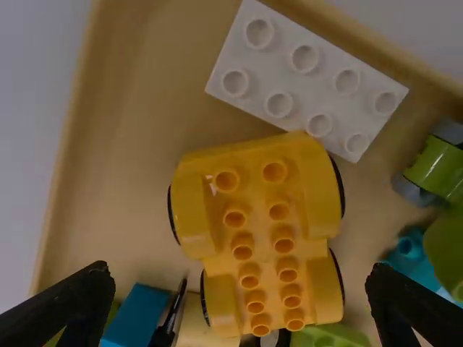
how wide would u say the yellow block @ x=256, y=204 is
About 5.4 centimeters.
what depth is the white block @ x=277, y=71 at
About 9.5 centimeters.
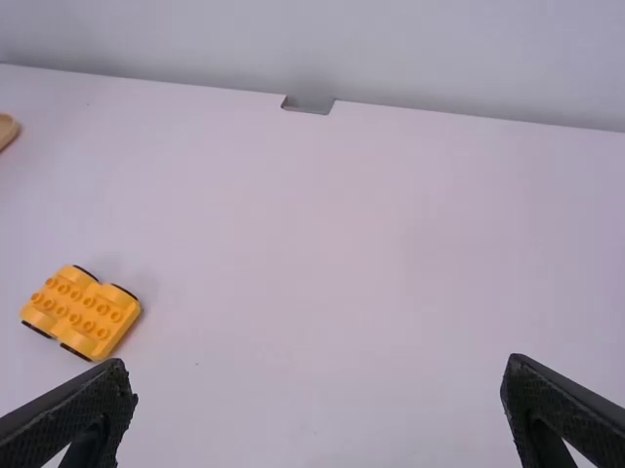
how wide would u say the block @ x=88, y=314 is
About 5.7 centimeters.
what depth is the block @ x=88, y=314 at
About 31.2 centimeters.
